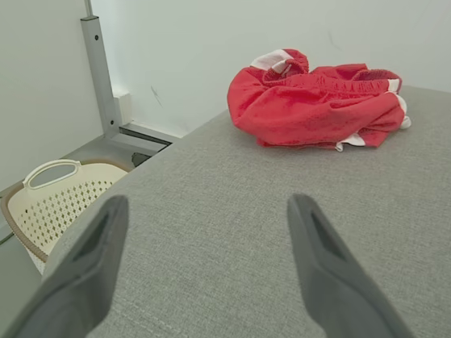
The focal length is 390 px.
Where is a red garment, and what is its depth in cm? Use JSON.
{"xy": [351, 106], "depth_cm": 34.3}
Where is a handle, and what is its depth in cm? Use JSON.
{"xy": [57, 162], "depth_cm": 79.2}
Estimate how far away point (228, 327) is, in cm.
24.4
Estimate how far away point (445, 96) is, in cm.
47.1
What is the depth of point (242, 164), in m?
0.371
